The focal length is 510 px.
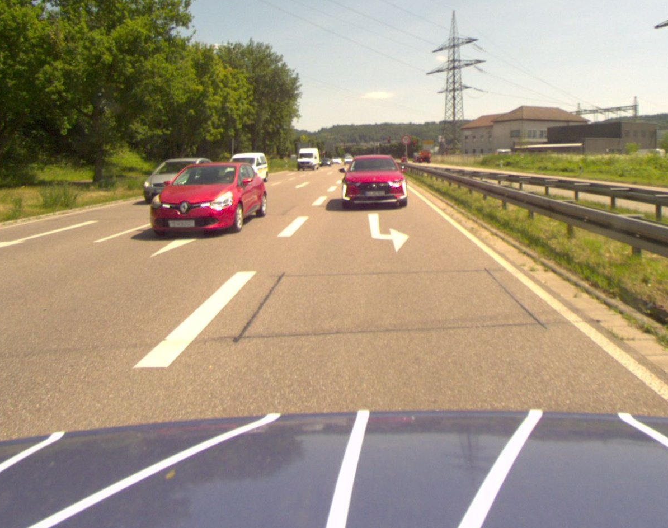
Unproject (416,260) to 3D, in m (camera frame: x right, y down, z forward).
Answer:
(1.28, -0.07, 7.88)

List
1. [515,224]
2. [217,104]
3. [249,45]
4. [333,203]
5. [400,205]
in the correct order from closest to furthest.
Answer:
1. [515,224]
2. [400,205]
3. [333,203]
4. [217,104]
5. [249,45]

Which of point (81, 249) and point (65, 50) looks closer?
point (81, 249)

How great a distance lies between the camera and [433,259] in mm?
7939

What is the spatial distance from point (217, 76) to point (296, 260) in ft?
87.7

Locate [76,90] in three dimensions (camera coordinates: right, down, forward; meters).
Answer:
(-9.96, -6.74, 19.43)

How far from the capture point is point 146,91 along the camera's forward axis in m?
26.4

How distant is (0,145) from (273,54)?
29.1m

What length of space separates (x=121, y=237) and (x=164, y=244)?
1.72m

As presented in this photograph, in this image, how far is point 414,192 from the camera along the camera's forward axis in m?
19.8

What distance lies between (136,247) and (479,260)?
645 centimetres

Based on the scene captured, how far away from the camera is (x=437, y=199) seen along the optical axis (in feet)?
54.8

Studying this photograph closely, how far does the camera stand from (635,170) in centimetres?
3143

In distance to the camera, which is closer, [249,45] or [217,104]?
[217,104]

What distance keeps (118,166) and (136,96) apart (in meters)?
21.5

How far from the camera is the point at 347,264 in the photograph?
25.8ft

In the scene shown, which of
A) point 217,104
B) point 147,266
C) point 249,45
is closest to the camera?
point 147,266

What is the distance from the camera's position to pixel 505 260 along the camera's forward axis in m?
7.61

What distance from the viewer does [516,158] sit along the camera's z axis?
5920 centimetres

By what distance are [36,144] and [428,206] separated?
3345 centimetres

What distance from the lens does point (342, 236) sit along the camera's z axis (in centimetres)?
1052

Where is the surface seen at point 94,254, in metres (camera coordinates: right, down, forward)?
(-4.29, -0.24, 9.60)

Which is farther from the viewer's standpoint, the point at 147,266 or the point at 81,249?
the point at 81,249
